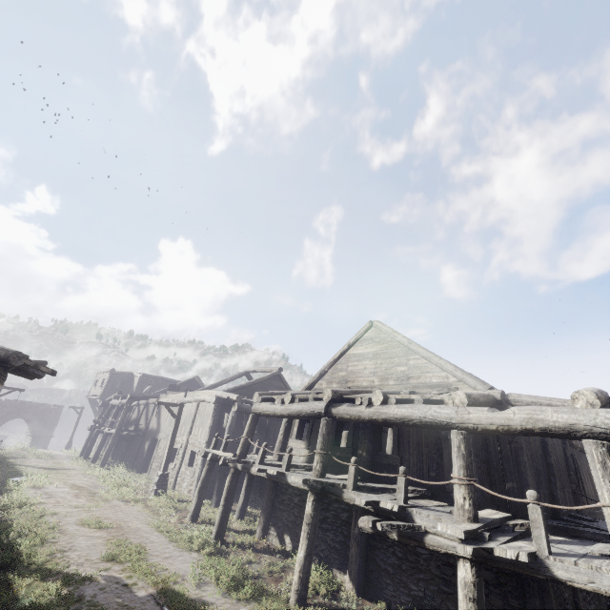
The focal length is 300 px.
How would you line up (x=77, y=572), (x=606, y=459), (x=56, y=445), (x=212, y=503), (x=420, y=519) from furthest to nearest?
(x=56, y=445) → (x=212, y=503) → (x=77, y=572) → (x=420, y=519) → (x=606, y=459)

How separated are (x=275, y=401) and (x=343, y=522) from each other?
474 centimetres

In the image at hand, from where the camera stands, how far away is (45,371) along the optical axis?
7766 millimetres

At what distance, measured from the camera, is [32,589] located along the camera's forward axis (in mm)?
6891

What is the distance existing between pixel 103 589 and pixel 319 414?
669cm

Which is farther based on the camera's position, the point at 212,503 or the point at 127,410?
the point at 127,410

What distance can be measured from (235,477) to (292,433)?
120 inches

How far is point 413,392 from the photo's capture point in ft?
31.4

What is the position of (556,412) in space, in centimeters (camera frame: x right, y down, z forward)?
(487, 208, 591)

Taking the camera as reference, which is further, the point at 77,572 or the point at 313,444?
the point at 313,444

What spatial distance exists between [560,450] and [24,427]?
297 feet

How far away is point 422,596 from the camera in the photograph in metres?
7.96

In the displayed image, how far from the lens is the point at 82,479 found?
674 inches

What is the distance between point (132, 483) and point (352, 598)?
15.2 m

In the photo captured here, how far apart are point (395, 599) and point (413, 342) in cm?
753

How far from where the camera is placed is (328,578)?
9.16 meters

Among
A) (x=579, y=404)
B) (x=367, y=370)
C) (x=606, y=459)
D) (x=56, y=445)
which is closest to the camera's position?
(x=606, y=459)

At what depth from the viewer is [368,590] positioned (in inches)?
352

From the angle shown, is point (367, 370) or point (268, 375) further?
point (268, 375)

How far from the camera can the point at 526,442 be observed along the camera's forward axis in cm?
855

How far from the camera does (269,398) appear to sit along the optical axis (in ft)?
44.0

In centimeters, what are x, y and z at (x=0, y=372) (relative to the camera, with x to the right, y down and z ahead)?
(-683, 151, 684)

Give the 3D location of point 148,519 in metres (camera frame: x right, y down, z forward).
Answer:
(-6.31, 8.65, 12.28)
